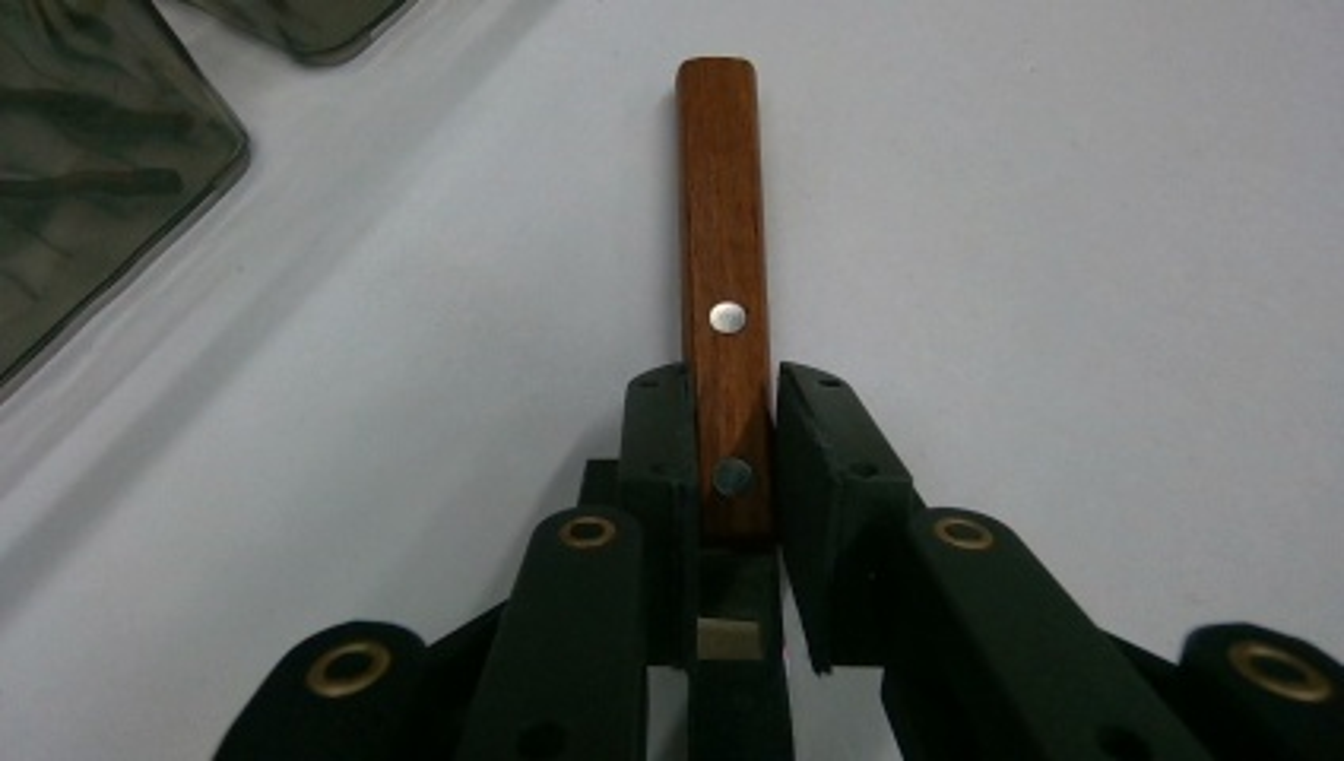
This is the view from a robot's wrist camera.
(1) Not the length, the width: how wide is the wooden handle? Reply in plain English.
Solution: I'd put it at 1.2 cm.
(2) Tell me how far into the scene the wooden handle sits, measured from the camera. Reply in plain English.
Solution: The wooden handle sits about 9.8 cm away.
